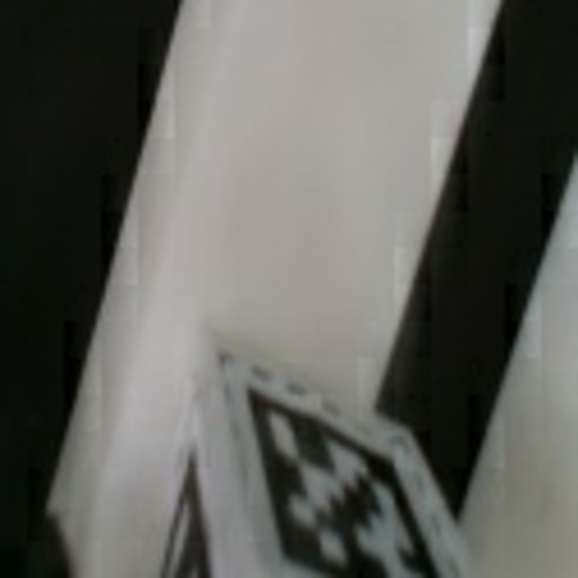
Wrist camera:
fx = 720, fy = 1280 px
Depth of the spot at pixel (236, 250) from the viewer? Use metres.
0.087 m from the camera.
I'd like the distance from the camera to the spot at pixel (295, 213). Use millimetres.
Roughly 88 mm from the viewpoint.
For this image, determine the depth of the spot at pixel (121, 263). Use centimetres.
Estimated at 10.8 cm.
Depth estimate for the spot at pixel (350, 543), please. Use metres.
0.073 m, roughly.
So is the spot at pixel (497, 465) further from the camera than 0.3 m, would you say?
No.
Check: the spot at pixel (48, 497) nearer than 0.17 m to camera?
Yes.
